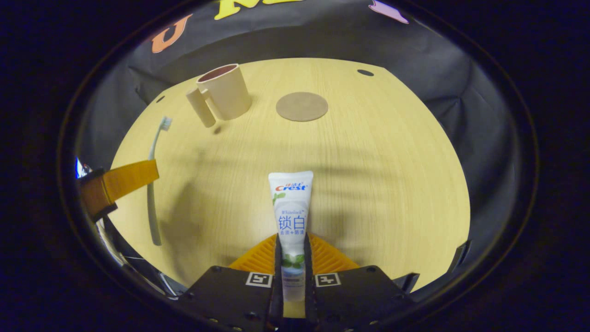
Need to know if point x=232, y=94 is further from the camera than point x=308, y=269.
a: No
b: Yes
b
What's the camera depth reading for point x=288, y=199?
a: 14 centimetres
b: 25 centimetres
a
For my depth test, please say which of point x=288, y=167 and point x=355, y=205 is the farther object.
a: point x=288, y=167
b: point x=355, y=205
a
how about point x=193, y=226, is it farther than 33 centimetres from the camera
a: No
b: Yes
a
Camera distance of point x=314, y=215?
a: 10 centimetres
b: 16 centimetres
b
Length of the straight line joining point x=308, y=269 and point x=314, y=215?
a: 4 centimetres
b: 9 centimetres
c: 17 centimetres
b
